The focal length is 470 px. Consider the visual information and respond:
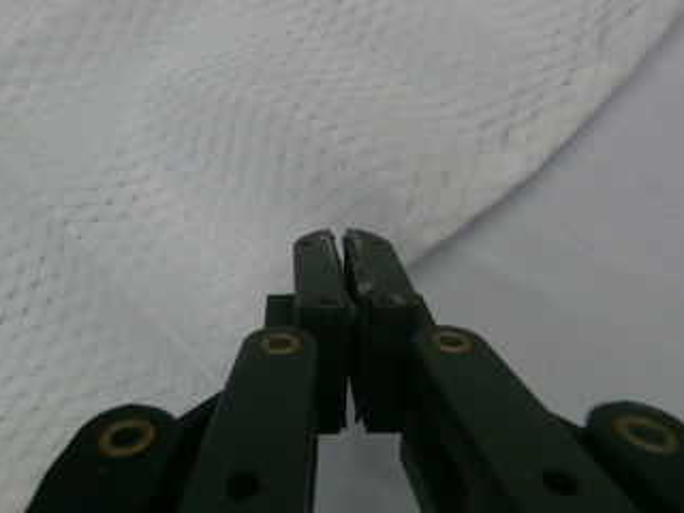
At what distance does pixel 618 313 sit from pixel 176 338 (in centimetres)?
10.8

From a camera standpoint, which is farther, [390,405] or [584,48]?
[584,48]

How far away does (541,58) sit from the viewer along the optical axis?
142 millimetres

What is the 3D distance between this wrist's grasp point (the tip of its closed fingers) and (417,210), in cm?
3.0

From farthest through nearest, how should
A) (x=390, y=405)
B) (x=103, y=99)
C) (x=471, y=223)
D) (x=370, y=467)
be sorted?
1. (x=103, y=99)
2. (x=471, y=223)
3. (x=370, y=467)
4. (x=390, y=405)

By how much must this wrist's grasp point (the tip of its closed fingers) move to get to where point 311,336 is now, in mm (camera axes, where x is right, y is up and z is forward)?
(-6, -6, -43)

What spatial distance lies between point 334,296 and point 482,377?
0.086 feet

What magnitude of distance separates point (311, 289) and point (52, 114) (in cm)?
13.2

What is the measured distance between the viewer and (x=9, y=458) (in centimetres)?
10.8

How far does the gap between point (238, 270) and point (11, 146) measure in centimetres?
9.5

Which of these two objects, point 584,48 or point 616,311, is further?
point 584,48

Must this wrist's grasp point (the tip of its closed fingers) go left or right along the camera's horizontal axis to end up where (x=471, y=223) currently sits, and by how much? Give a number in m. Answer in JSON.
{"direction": "right", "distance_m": 0.032}

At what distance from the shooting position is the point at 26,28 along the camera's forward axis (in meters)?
0.17

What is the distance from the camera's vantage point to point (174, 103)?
14.7 cm

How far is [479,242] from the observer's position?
0.399 ft

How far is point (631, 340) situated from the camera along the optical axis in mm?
109

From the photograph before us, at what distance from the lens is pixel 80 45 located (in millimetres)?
163

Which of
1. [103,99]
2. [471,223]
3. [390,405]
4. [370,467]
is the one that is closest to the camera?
[390,405]

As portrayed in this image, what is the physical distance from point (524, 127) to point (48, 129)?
0.498 feet

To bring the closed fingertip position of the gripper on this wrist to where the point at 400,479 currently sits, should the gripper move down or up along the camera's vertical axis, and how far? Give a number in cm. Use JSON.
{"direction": "down", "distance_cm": 4.2}

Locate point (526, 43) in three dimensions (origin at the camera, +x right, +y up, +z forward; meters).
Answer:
(0.056, 0.065, 0.144)

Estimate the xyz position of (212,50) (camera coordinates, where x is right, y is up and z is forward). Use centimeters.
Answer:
(-4.4, 7.1, 15.6)

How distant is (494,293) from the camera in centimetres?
11.6

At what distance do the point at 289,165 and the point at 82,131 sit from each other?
0.07 meters

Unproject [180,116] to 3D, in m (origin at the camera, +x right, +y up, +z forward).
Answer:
(-0.051, 0.045, 0.144)

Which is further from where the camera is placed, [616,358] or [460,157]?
[460,157]

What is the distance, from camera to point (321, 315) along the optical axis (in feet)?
0.24
